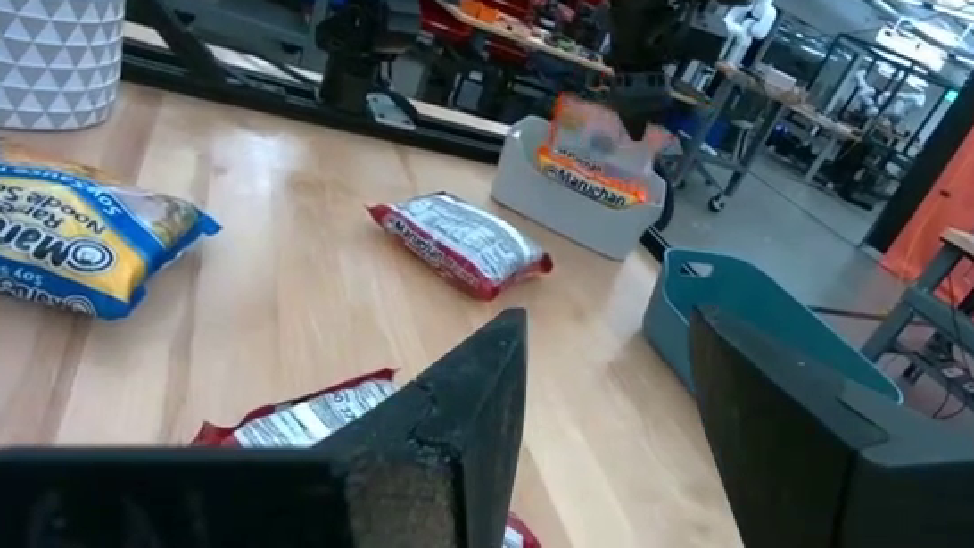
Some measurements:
1. Is the red-and-silver noodle packet at (291, 423) positioned less than 28 cm from the arm's fingertips? Yes or no?
Yes
2. Tell me whether the jaws would still fall short of the yellow-and-blue noodle packet at (77, 234) once pushed 8 cm along their axis. Yes or no?
Yes
3. Give me the side offset to the yellow-and-blue noodle packet at (77, 234), measured from the fingertips. Use a full sentence.
Measured left/right from the fingertips, the yellow-and-blue noodle packet at (77, 234) sits 26.0 cm to the left.
